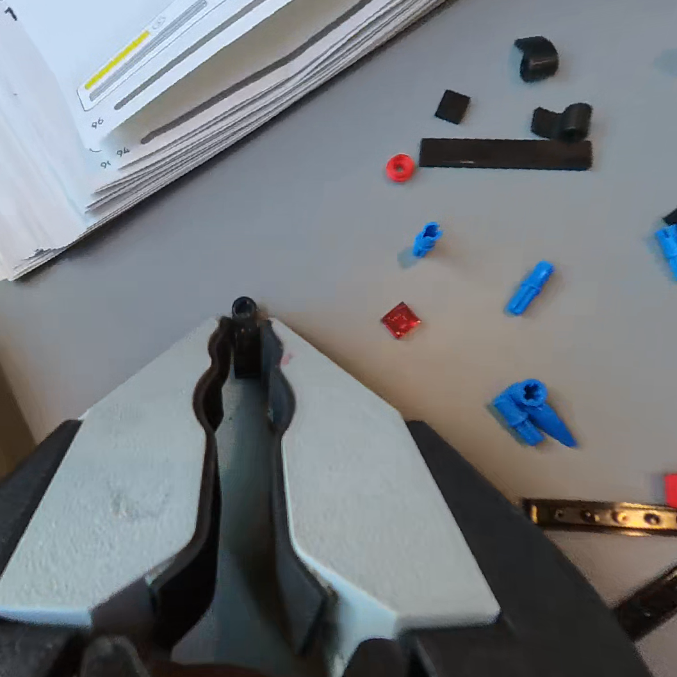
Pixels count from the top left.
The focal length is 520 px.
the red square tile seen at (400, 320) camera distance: 15.6 centimeters
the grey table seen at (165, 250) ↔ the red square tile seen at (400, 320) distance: 7.5 centimeters
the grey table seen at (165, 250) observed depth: 15.6 centimeters
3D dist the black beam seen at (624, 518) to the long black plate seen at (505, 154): 10.6 centimeters
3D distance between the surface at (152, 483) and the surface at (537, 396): 11.1 centimeters
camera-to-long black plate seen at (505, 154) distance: 16.7 centimeters
